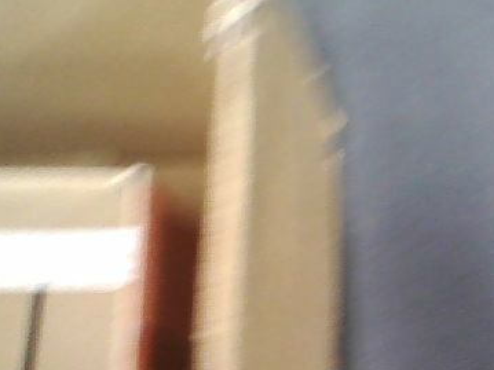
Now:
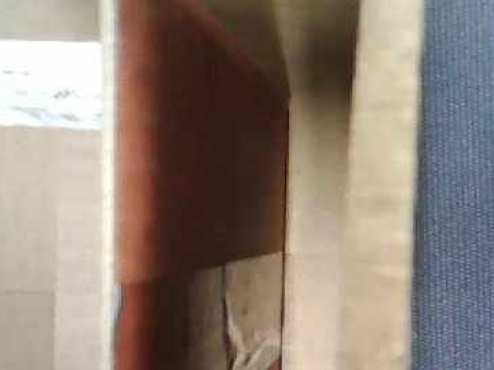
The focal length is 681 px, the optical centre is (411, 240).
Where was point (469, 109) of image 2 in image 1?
[385, 269]
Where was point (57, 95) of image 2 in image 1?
[115, 268]
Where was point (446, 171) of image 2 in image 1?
[370, 311]
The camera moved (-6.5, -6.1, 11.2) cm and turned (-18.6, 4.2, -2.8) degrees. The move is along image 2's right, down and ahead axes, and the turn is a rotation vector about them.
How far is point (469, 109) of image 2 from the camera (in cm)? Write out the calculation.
Match in image 1: (385, 269)
Lens distortion: small
Without the rotation = (385, 269) rotated by (18.6, -4.2, 2.8) degrees = (336, 39)
Disparity in x = 336 - 469 = -133 px
Pixels from centre = 336 - 411 = -75 px
Depth = (focal length * move right - pixels from centre * move ahead) / disparity = (681 * (-6.5) - (-75) * 11.2) / (-133) = (-4426.5 - (-840)) / (-133) = -3586.5 / (-133) = 27.0 cm
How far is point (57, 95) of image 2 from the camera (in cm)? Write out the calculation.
Match in image 1: (115, 268)
Lens distortion: small
Without the rotation = (115, 268) rotated by (18.6, -4.2, 2.8) degrees = (43, 21)
Disparity in y = 21 - 95 = -74 px
Pixels from centre = 21 - 240 = -219 px
Depth = (focal length * move down - pixels from centre * move ahead) / disparity = (681 * (-6.1) - (-219) * 11.2) / (-74) = (-4154.1 - (-2452.8)) / (-74) = -1701.3 / (-74) = 23.0 cm
